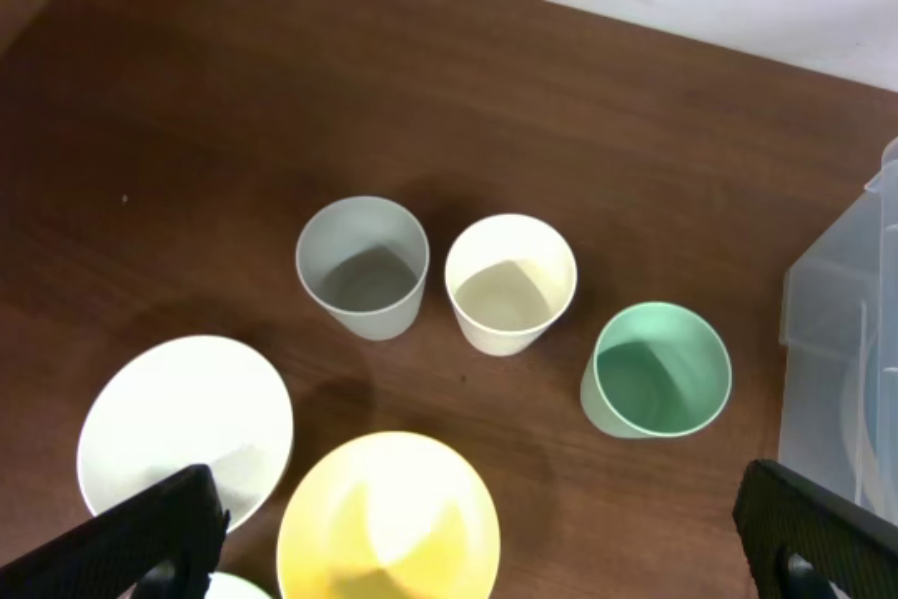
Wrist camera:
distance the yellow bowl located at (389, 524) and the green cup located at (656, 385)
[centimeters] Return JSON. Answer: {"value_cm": 19.8}
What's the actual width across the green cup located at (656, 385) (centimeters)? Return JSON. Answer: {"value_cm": 8.2}
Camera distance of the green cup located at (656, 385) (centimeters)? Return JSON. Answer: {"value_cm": 37.2}
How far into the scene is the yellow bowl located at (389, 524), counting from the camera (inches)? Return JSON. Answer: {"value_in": 13.2}
